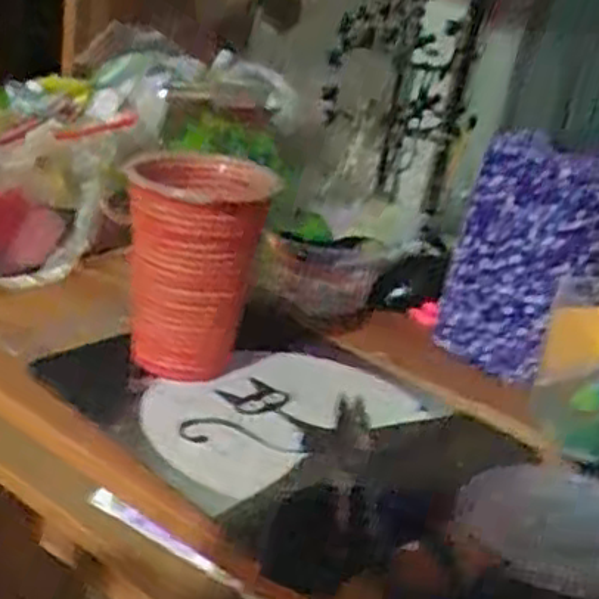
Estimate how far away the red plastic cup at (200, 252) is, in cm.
53.9
